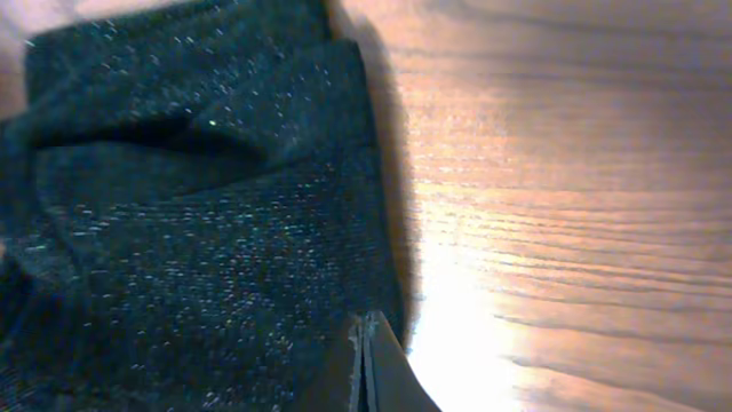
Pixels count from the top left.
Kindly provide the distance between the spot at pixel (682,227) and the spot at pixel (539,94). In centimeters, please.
Close to 10.9 centimeters.
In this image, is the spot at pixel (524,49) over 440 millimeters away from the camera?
No.
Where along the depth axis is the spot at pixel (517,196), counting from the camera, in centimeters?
22.6 centimeters.
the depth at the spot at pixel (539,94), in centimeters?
It's about 22.1 centimeters away.
